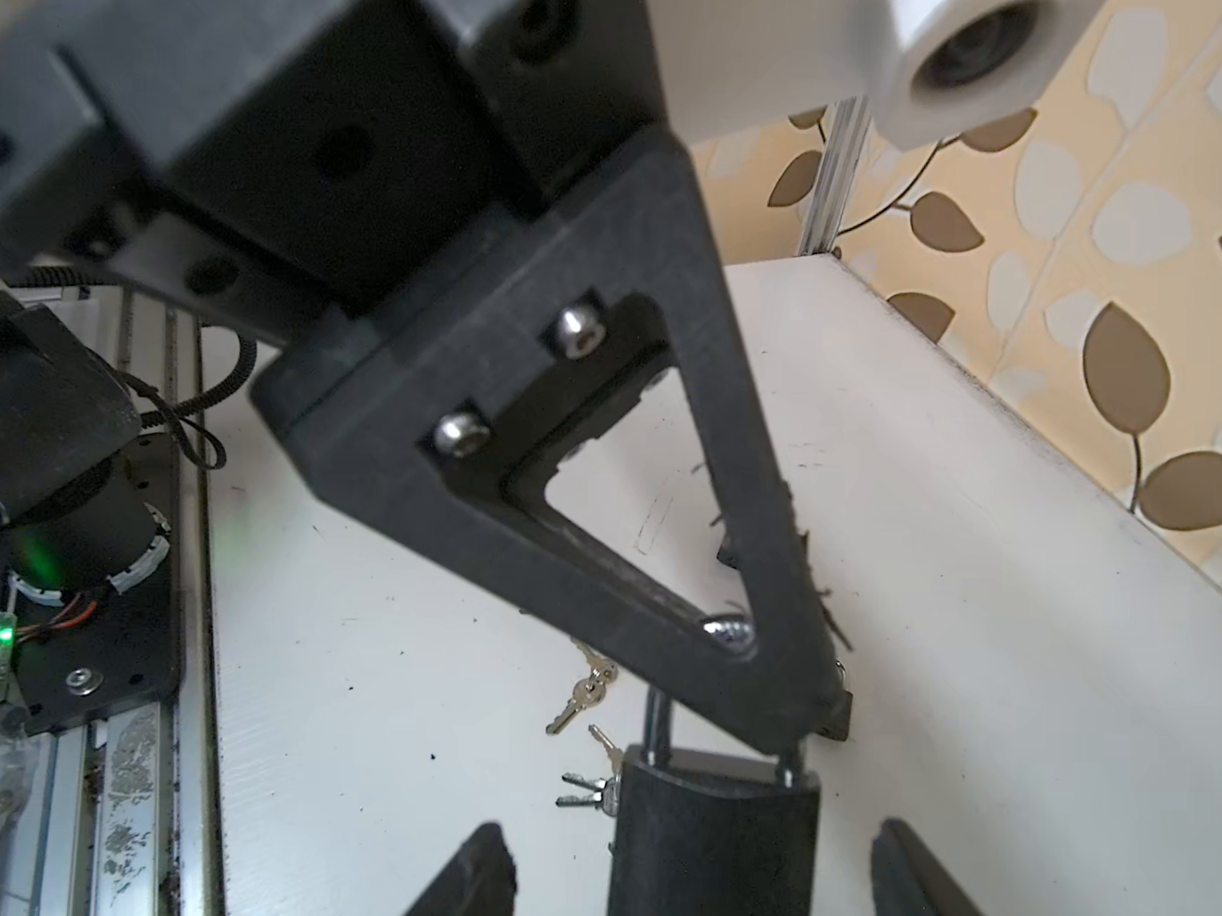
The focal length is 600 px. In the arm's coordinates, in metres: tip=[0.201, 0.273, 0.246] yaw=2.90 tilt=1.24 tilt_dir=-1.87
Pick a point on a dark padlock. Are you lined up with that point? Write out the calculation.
Dark padlock: pixel (712, 874)
Where the gripper would land if it went straight down: (688, 854)
Offset right in the image ≈ 0.003 m
Offset up in the image ≈ -0.003 m
Image right, in the arm's axes = (cos(yaw), sin(yaw)) = (cos(2.90), sin(2.90)) = (-0.971, 0.239)
Image up, in the arm's axes = (-sin(yaw), cos(yaw)) = (-0.239, -0.971)
Move = offset right * image right + offset up * image up = 0.003 * (-0.971, 0.239) + (-0.003) * (-0.239, -0.971) = (-0.002, 0.004) m
Target = tip + move = (0.201, 0.273) + (-0.002, 0.004) = (0.199, 0.277) m
Distance to move = sqrt((-0.002)^2 + 0.004^2) = 0.004 m
Lined up (within 0.02 m)? 0.004 < 0.02, so yes
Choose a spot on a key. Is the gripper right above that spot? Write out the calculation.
Key: pixel (581, 703)
Where the gripper would land if it went straight down: (688, 854)
Offset right in the image ≈ -0.024 m
Offset up in the image ≈ 0.141 m
Image right, in the arm's axes = (cos(yaw), sin(yaw)) = (cos(2.90), sin(2.90)) = (-0.971, 0.239)
Image up, in the arm's axes = (-sin(yaw), cos(yaw)) = (-0.239, -0.971)
Move = offset right * image right + offset up * image up = -0.024 * (-0.971, 0.239) + 0.141 * (-0.239, -0.971) = (-0.010, -0.143) m
Target = tip + move = (0.201, 0.273) + (-0.010, -0.143) = (0.191, 0.130) m
Distance to move = sqrt((-0.010)^2 + (-0.143)^2) = 0.143 m
Lined up (within 0.02 m)? 0.143 >= 0.02, so no
